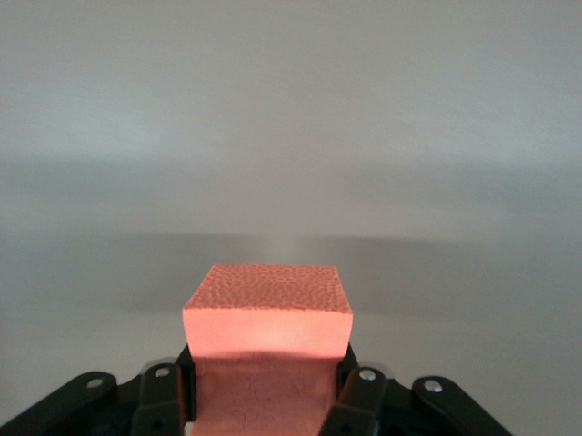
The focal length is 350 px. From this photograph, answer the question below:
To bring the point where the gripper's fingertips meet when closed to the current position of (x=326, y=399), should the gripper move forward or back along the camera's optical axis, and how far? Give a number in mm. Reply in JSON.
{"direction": "back", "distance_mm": 38}

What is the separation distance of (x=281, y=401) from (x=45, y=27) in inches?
12.38

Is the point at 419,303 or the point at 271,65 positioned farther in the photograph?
the point at 419,303

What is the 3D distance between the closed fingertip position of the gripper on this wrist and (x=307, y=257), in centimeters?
13.4

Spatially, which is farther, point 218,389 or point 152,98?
point 152,98

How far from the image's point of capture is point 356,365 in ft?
0.410

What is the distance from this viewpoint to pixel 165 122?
27.7cm

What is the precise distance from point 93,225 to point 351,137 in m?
0.225

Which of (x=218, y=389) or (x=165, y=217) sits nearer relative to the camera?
(x=218, y=389)

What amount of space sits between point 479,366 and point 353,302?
12.5cm

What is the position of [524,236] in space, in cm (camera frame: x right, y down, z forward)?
(18.7, 1.2, 28.4)

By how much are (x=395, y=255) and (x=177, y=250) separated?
181 mm

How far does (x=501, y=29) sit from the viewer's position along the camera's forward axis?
257mm

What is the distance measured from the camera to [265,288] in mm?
139

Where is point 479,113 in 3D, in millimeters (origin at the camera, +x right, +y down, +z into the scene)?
(142, -84, 268)

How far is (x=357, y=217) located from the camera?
0.285 metres

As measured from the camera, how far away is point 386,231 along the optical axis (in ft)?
0.940

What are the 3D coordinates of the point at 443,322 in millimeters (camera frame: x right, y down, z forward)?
(127, 86, 299)

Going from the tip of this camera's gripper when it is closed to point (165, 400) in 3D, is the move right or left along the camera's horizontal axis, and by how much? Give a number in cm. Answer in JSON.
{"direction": "left", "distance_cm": 2.4}

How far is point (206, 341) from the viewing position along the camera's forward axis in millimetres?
121

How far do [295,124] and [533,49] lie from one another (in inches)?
7.27

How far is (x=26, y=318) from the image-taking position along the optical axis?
31.1 cm

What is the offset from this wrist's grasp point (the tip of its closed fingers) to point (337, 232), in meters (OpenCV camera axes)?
(0.046, -0.053, 0.124)

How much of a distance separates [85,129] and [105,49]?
64mm

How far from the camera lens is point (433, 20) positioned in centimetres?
25.7
